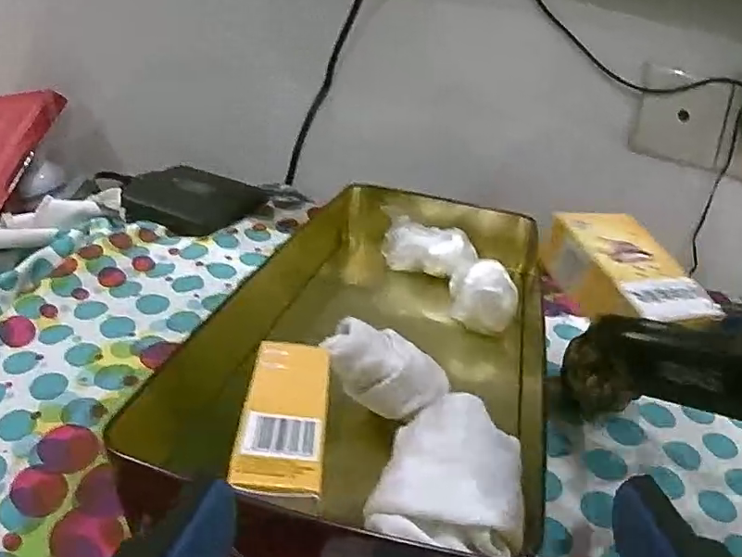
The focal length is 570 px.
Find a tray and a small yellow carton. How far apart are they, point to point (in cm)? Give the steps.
Tray: pixel (171, 438), depth ≈ 23.2 cm
Small yellow carton: pixel (280, 438), depth ≈ 18.7 cm
Offset across the image ≈ 6.4 cm
Depth offset = 23.2 − 18.7 = 4.5 cm
Straight-line distance = √(offset across the image² + depth offset²) = √(6.4² + 4.5²) = 7.8 cm
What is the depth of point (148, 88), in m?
0.510
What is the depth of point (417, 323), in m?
0.378
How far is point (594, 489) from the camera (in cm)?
26.7
